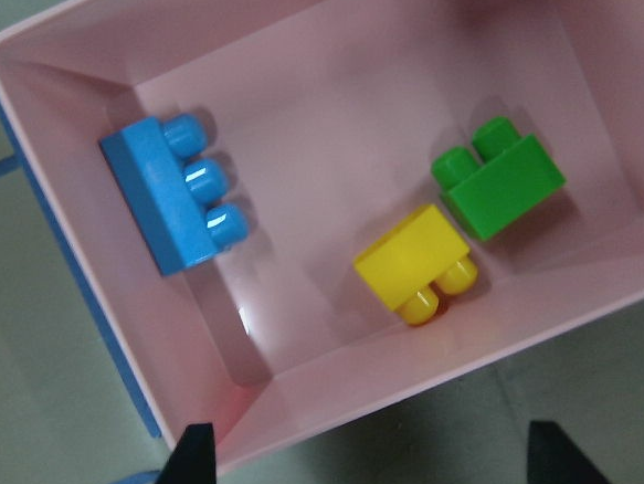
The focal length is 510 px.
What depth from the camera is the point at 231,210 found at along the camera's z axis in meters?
0.325

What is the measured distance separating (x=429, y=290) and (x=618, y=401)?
0.528 ft

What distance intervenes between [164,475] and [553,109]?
325 millimetres

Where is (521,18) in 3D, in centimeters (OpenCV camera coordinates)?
(13.2, -14.8, 33.6)

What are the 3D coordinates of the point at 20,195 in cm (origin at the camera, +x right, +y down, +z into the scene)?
(-20.6, -3.2, 35.5)

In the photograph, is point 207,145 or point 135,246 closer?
point 135,246

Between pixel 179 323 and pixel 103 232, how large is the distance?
7.5 centimetres

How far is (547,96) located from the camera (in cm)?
33.8

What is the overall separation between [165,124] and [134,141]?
0.071ft

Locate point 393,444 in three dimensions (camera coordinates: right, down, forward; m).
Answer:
(0.051, 0.143, 0.359)

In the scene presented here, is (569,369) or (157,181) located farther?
(569,369)

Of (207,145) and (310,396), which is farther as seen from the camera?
(207,145)

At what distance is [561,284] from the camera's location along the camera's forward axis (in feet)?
0.986

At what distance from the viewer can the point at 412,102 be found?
341 mm

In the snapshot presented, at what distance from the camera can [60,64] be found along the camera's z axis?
28.5cm

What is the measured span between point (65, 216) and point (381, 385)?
181mm

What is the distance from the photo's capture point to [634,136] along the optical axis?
31.5 cm

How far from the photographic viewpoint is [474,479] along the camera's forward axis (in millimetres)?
358

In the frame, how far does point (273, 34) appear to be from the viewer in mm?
342

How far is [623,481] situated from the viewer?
354 mm

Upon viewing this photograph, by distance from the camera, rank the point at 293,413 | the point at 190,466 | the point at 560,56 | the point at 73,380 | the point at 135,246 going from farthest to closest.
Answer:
1. the point at 73,380
2. the point at 560,56
3. the point at 135,246
4. the point at 293,413
5. the point at 190,466

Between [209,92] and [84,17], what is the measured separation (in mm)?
99

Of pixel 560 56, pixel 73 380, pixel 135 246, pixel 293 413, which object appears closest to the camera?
pixel 293 413
